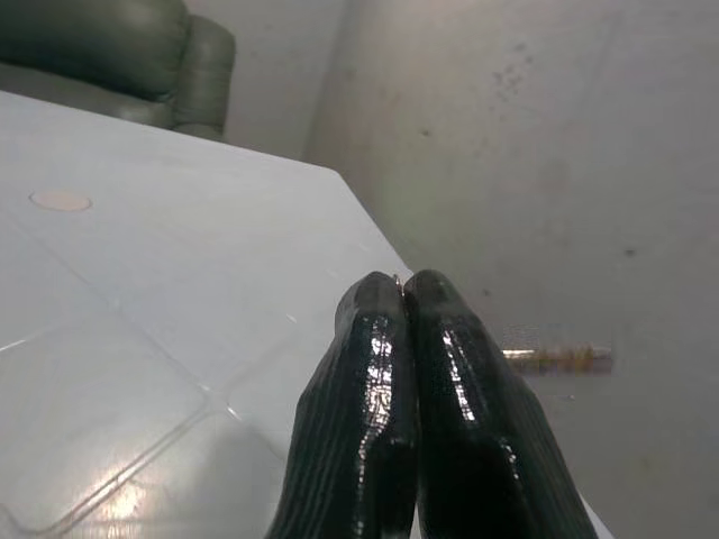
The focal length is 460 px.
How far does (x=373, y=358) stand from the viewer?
2.55 inches

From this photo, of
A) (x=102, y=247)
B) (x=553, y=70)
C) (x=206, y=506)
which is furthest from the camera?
(x=553, y=70)

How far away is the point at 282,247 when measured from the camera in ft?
1.647

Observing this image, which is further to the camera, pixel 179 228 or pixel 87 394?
pixel 179 228

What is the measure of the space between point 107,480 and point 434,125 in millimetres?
944

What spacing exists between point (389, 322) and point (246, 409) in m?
0.226

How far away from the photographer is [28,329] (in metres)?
0.279

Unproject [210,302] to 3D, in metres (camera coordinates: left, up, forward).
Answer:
(0.119, -0.028, 0.364)

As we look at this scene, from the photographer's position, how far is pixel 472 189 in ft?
2.896

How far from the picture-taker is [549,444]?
0.062m

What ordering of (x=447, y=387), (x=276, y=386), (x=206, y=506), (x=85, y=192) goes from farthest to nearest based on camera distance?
1. (x=85, y=192)
2. (x=276, y=386)
3. (x=206, y=506)
4. (x=447, y=387)

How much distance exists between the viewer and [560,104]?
0.771m

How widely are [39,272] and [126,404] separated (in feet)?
0.511

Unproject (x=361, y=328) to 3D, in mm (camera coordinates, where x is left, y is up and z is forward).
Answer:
(0, -9, 70)

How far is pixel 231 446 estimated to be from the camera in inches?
9.62

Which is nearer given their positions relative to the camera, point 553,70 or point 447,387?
point 447,387

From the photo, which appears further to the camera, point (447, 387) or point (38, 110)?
point (38, 110)

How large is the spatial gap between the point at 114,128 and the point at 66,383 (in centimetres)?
74.9

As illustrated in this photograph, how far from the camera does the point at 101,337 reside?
0.291 meters

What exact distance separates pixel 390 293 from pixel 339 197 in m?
0.702

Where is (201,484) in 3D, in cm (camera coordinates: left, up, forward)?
(7.6, -10.5, 21.9)

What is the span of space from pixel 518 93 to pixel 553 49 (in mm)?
87

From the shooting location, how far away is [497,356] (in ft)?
0.225
